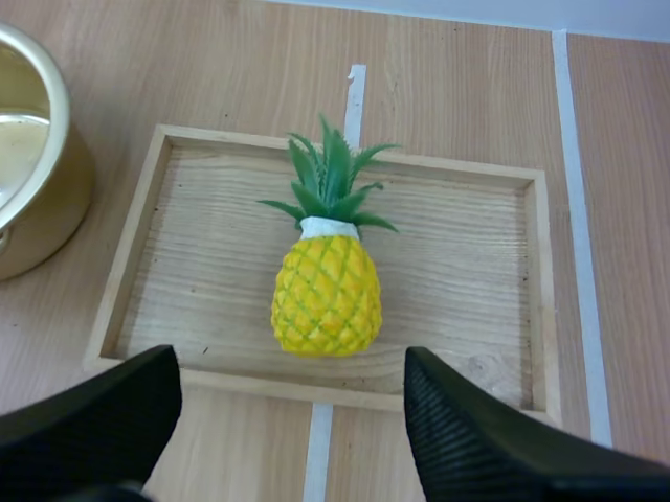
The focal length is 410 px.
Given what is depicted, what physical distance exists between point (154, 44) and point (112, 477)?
33.6 centimetres

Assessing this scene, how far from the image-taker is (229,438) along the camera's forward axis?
23.2cm

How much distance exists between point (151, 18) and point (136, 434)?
35.0 cm

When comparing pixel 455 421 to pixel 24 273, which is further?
pixel 24 273

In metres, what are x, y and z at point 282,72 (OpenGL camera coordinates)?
(-0.044, 0.142, -0.316)

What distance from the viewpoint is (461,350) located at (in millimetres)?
245

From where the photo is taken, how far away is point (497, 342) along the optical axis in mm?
247

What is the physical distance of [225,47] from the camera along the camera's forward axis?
12.72 inches

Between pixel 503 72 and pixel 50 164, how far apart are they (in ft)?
1.043

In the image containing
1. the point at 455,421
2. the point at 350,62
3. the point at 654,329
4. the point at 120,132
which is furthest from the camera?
the point at 350,62

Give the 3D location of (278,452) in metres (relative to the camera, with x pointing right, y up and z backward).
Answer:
(-0.034, -0.113, -0.231)

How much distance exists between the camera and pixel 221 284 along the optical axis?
25.2 cm

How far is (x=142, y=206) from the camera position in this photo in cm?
25.3

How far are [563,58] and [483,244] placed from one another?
7.43 inches

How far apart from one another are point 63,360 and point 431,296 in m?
0.227

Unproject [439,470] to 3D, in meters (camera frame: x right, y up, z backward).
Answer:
(0.022, -0.046, -0.086)

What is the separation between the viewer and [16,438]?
0.062m

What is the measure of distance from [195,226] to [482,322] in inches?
7.54

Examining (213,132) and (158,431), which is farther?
(213,132)

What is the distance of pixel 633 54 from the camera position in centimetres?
33.3

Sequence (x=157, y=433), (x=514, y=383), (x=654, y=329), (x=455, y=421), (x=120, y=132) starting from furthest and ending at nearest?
(x=120, y=132) → (x=654, y=329) → (x=514, y=383) → (x=157, y=433) → (x=455, y=421)

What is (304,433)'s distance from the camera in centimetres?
23.4

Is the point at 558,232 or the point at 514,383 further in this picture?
the point at 558,232
